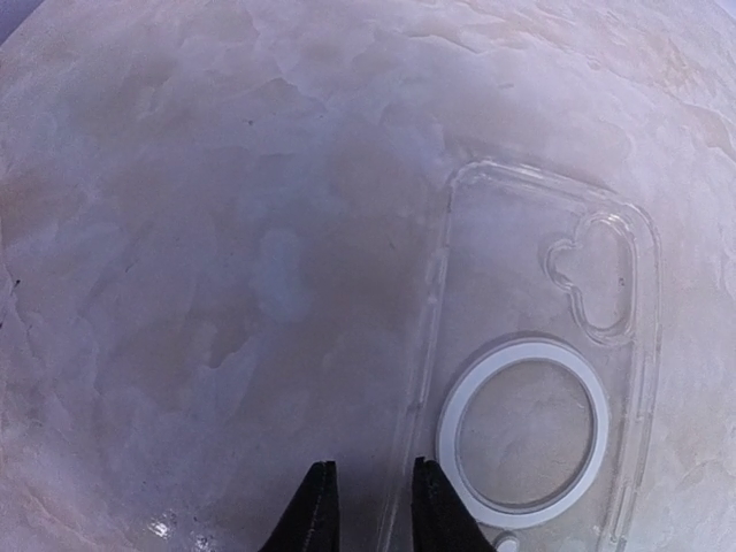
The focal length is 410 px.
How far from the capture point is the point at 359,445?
0.330 ft

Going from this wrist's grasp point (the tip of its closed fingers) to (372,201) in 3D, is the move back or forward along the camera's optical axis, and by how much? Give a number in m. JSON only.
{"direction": "forward", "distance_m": 0.022}

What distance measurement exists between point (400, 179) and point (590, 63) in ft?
0.36

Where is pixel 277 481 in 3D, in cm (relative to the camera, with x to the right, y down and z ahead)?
(-2.4, 5.4, 9.6)

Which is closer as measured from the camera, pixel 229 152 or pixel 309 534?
pixel 309 534

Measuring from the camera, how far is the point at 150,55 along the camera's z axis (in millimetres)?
123

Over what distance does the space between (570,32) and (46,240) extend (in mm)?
224

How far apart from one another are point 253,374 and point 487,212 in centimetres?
8.2

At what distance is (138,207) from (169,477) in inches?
3.14

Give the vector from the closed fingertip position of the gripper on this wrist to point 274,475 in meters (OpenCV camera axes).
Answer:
(-0.026, 0.002, 0.002)

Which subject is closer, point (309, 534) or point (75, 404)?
point (309, 534)

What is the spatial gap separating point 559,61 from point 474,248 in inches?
3.78

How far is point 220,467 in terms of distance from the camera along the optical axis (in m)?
0.10

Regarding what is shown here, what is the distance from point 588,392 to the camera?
10.9cm

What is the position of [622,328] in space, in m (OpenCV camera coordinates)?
(0.083, 0.017, 0.115)

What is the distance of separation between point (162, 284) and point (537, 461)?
119 millimetres

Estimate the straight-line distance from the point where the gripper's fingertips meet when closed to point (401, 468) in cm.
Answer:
0.9

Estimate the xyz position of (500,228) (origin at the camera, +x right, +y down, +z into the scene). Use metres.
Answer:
(0.040, -0.015, 0.118)

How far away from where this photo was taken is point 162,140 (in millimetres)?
115

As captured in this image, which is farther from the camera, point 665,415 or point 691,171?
point 691,171

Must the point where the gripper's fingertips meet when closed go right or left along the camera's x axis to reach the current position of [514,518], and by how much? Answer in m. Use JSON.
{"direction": "right", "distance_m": 0.041}

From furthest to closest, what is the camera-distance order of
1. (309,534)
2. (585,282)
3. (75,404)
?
(585,282), (75,404), (309,534)

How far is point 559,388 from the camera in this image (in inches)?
4.28

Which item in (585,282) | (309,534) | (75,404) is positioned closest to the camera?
(309,534)

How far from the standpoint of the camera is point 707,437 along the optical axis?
10.9cm

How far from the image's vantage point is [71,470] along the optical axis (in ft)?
0.29

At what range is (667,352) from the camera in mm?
115
